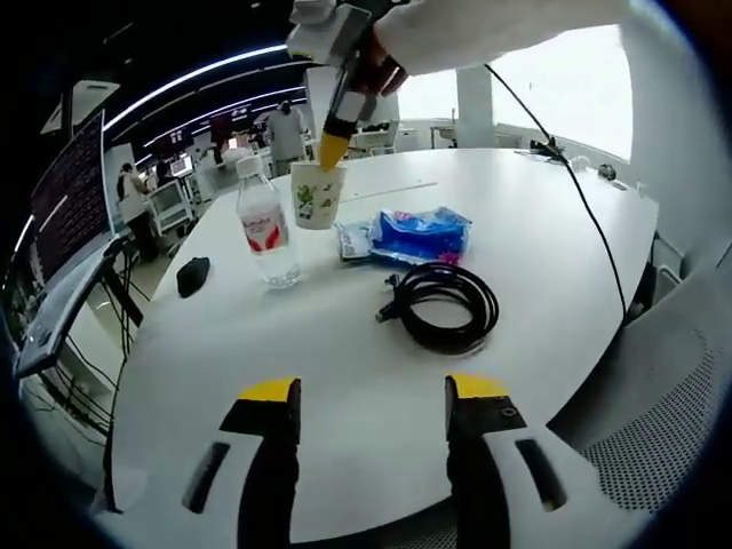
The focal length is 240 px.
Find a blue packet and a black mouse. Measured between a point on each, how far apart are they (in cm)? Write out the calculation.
Blue packet: at (413, 239), depth ≈ 32.9 cm
Black mouse: at (191, 275), depth ≈ 33.0 cm
Gap across the image ≈ 37.2 cm
Depth gap = 33.0 − 32.9 = 0.1 cm
Distance = √(gap across the image² + depth gap²) = √(37.2² + 0.1²) = 37.2 cm
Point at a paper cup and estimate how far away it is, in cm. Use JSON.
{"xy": [316, 188], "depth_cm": 26.1}
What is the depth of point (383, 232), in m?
0.344
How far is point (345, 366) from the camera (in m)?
0.210
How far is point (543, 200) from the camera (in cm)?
50.8
